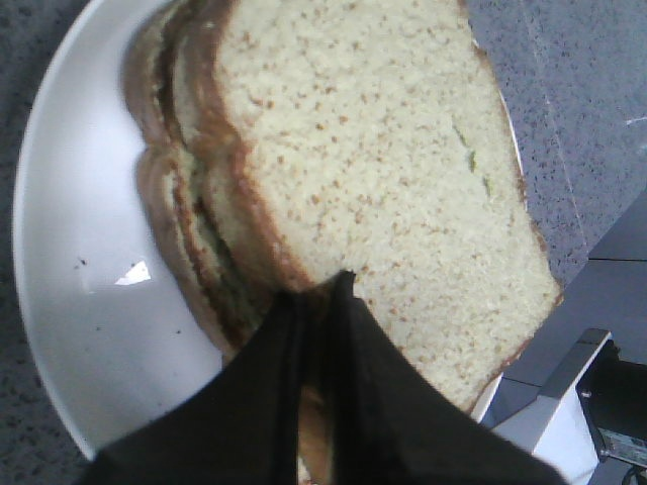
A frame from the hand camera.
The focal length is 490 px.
1. Given the point at (443, 47) and the point at (596, 163), return the one closer to the camera.
Looks like the point at (443, 47).
2. Please estimate how far the point at (44, 359) lies from the point at (190, 74). Roughly is fine.
Close to 3 inches.
3. Say whether the point at (452, 412) is located less than 4.5 inches from the camera that shot this. True or false?
true
4. I need to know if the point at (190, 74) is closer than 6 inches to the camera. True or false?
true
5. How far into the scene is the point at (146, 71), counting from the camera? Roughly is fine.
That's 5 inches.
6. how far away is the point at (44, 359) from the camera in this shot
Roughly is fine.
Roughly 4 inches.
